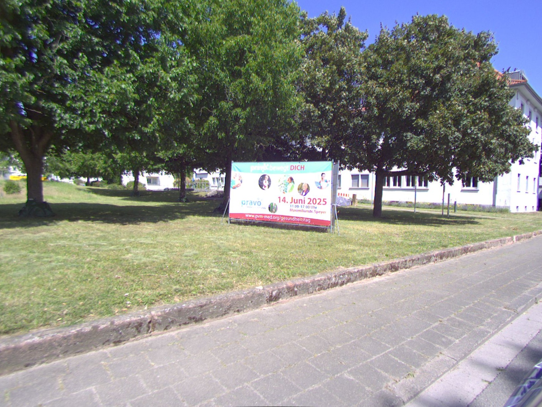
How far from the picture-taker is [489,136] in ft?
42.8

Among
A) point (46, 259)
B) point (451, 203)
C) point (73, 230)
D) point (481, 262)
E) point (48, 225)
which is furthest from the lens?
point (451, 203)

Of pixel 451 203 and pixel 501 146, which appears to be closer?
pixel 501 146

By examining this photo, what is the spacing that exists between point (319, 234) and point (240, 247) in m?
2.91

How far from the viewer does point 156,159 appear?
30.7 m

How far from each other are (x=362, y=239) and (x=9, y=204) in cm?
1836

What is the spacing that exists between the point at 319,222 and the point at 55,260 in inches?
253

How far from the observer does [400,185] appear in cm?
3523

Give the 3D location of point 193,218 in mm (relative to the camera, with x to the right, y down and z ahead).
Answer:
(-2814, 522, 12272)

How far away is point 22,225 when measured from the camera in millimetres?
9384

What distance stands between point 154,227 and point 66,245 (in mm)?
3403

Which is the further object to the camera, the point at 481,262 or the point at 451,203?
the point at 451,203

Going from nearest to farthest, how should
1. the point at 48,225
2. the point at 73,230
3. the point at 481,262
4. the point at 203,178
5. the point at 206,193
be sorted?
the point at 481,262 < the point at 73,230 < the point at 48,225 < the point at 206,193 < the point at 203,178

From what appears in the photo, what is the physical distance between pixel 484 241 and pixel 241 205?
689 centimetres

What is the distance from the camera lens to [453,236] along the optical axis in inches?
355

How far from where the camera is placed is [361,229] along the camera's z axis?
34.6 feet

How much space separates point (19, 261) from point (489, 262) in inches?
337

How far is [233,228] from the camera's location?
9775 mm

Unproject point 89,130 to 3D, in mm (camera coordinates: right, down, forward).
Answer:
(-4884, -1898, 9135)

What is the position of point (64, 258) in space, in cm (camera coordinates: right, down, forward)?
(-301, 77, 496)

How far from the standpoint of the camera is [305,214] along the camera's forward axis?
964 centimetres

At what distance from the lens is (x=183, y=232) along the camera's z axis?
8741 mm
